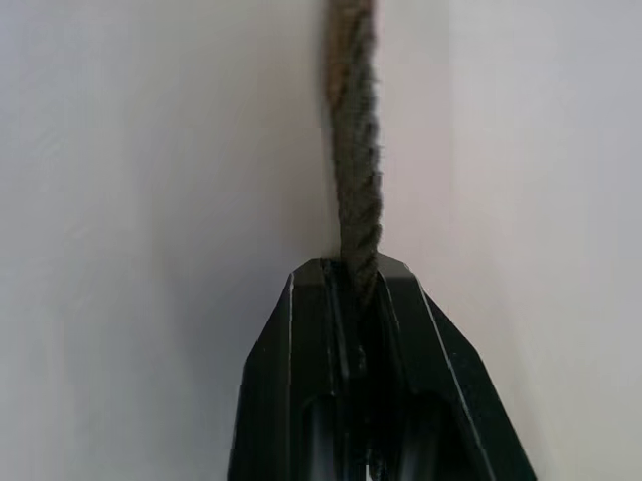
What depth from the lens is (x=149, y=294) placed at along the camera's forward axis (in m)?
0.095

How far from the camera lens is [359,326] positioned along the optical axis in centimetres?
6.8

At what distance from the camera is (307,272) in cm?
7.3

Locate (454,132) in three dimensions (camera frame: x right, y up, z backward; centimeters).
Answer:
(3.4, 2.6, -9.8)

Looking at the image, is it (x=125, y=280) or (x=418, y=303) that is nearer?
(x=418, y=303)

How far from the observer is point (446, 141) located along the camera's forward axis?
3.86 inches

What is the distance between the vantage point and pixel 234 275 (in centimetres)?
9.4

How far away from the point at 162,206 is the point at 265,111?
3.3 centimetres

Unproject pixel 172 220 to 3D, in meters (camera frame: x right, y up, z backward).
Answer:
(-0.035, 0.004, -0.094)

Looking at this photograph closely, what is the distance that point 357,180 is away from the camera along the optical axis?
0.081 m

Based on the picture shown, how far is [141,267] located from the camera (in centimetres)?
9.5

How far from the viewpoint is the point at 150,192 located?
0.308 ft

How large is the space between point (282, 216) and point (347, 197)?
0.062 ft

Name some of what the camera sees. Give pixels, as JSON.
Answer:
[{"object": "strap", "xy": [352, 150]}]

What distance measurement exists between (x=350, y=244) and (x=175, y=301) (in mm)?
47

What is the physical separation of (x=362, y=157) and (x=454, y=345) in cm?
4.2

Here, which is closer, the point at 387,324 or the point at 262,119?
the point at 387,324
